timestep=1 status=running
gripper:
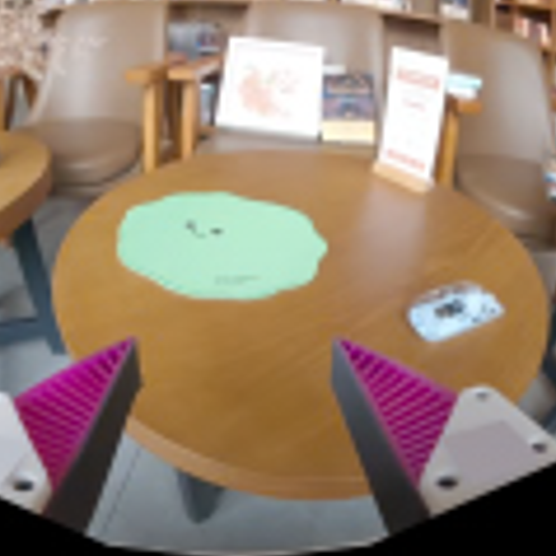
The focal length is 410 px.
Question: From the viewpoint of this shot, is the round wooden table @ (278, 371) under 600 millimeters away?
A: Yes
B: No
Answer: A

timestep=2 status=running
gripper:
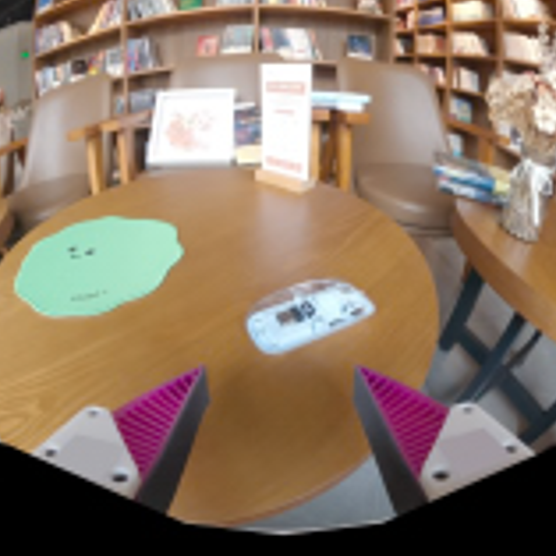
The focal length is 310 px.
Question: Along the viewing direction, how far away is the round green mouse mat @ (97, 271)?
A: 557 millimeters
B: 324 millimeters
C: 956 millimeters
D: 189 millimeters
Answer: B

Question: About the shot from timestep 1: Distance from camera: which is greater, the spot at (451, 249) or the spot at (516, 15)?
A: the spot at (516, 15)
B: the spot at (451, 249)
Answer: A

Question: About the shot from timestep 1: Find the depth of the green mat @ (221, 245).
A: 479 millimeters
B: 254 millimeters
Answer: A

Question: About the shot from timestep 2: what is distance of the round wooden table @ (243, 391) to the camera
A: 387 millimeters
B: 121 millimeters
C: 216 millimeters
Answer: C

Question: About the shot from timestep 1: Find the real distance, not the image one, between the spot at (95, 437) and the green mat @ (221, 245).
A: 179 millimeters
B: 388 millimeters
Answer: B

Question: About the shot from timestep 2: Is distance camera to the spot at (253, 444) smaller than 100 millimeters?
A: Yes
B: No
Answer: B

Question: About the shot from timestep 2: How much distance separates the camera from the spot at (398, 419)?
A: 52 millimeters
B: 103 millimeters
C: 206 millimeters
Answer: B

